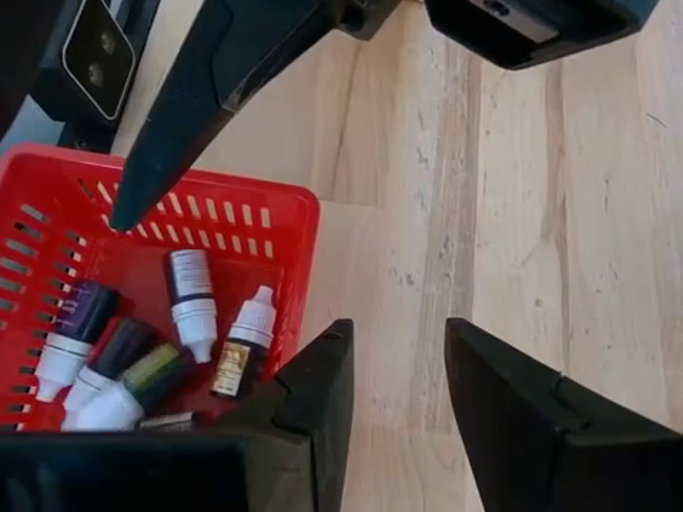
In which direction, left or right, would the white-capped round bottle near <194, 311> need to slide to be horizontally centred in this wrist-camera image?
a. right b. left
a.
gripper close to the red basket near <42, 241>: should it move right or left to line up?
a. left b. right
a.
